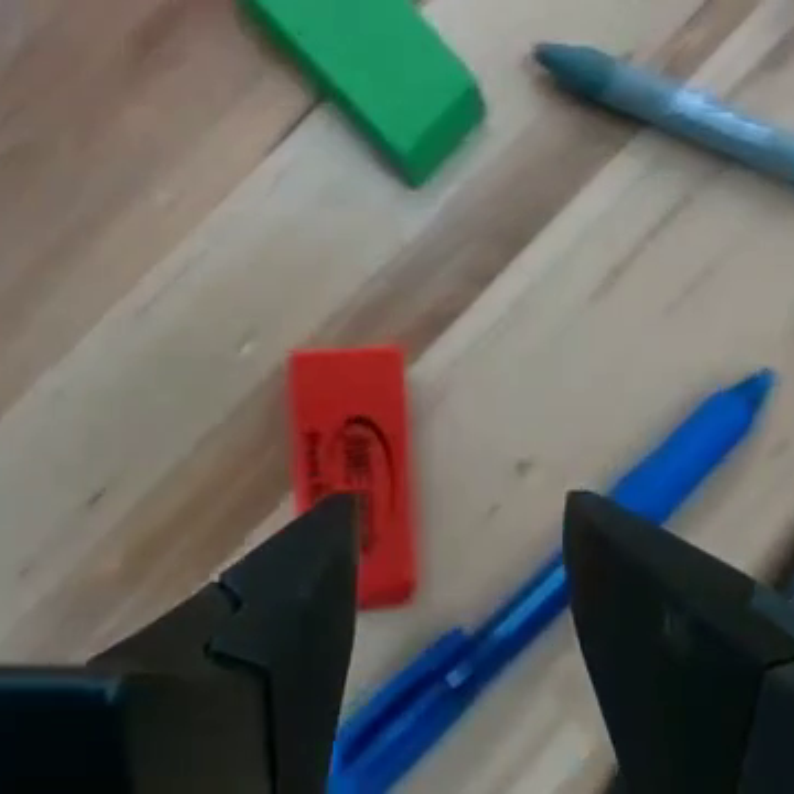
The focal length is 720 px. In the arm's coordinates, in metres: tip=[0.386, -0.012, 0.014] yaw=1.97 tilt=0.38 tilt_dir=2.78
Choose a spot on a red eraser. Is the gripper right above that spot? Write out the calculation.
Red eraser: at (351, 459)
Spot straight below the gripper: (422, 492)
Error right in the picture ≈ -0.014 m
Error up in the picture ≈ 0.007 m
Picture right, in the arm's axes = (cos(yaw), sin(yaw)) = (cos(1.97), sin(1.97)) = (-0.389, 0.921)
Picture up, in the arm's axes = (-sin(yaw), cos(yaw)) = (-0.921, -0.389)
Move = error right × picture right + error up × picture up = -0.014 × (-0.389, 0.921) + 0.007 × (-0.921, -0.389) = (-0.001, -0.016) m
Goal = tip + move = (0.386, -0.012) + (-0.001, -0.016) = (0.385, -0.028) m
Distance to move = √((-0.001)² + (-0.016)²) = 0.016 m
Lined up (within 0.02 m)? 0.016 < 0.02, so yes
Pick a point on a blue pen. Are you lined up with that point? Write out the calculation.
Blue pen: at (411, 713)
Spot straight below the gripper: (422, 492)
Error right in the picture ≈ -0.004 m
Error up in the picture ≈ -0.042 m
Picture right, in the arm's axes = (cos(yaw), sin(yaw)) = (cos(1.97), sin(1.97)) = (-0.389, 0.921)
Picture up, in the arm's axes = (-sin(yaw), cos(yaw)) = (-0.921, -0.389)
Move = error right × picture right + error up × picture up = -0.004 × (-0.389, 0.921) + (-0.042) × (-0.921, -0.389) = (0.040, 0.013) m
Goal = tip + move = (0.386, -0.012) + (0.040, 0.013) = (0.426, 0.001) m
Distance to move = √(0.040² + 0.013²) = 0.042 m
Lined up (within 0.02 m)? 0.042 ≥ 0.02, so no
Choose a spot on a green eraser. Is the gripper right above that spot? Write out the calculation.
Green eraser: at (367, 47)
Spot straight below the gripper: (422, 492)
Error right in the picture ≈ -0.013 m
Error up in the picture ≈ 0.078 m
Picture right, in the arm's axes = (cos(yaw), sin(yaw)) = (cos(1.97), sin(1.97)) = (-0.389, 0.921)
Picture up, in the arm's axes = (-sin(yaw), cos(yaw)) = (-0.921, -0.389)
Move = error right × picture right + error up × picture up = -0.013 × (-0.389, 0.921) + 0.078 × (-0.921, -0.389) = (-0.067, -0.042) m
Goal = tip + move = (0.386, -0.012) + (-0.067, -0.042) = (0.319, -0.054) m
Distance to move = √((-0.067)² + (-0.042)²) = 0.079 m
Lined up (within 0.02 m)? 0.079 ≥ 0.02, so no
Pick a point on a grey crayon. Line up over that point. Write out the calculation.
Grey crayon: at (636, 91)
Spot straight below the gripper: (422, 492)
Error right in the picture ≈ 0.039 m
Error up in the picture ≈ 0.076 m
Picture right, in the arm's axes = (cos(yaw), sin(yaw)) = (cos(1.97), sin(1.97)) = (-0.389, 0.921)
Picture up, in the arm's axes = (-sin(yaw), cos(yaw)) = (-0.921, -0.389)
Move = error right × picture right + error up × picture up = 0.039 × (-0.389, 0.921) + 0.076 × (-0.921, -0.389) = (-0.085, 0.006) m
Goal = tip + move = (0.386, -0.012) + (-0.085, 0.006) = (0.301, -0.006) m
Distance to move = √((-0.085)² + 0.006²) = 0.085 m
Lined up before the move (within 0.02 m)? 0.085 ≥ 0.02, so no
